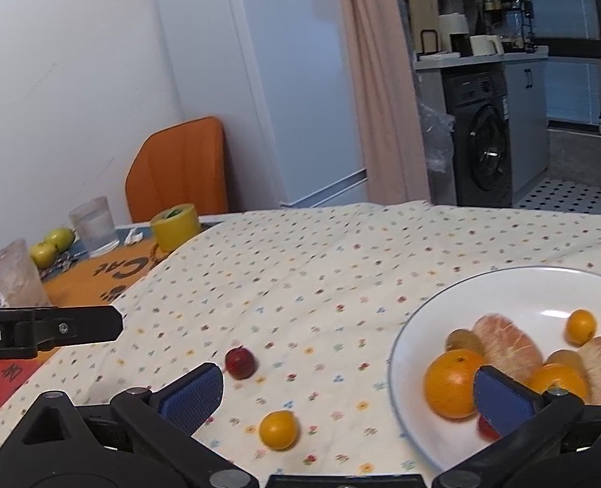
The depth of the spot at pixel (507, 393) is 9.3 cm.
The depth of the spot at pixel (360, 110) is 120.6 cm.
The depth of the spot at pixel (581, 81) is 195.4 cm.
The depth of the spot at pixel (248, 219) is 64.1 cm.
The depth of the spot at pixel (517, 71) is 181.3 cm.
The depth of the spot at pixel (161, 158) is 129.4 cm.
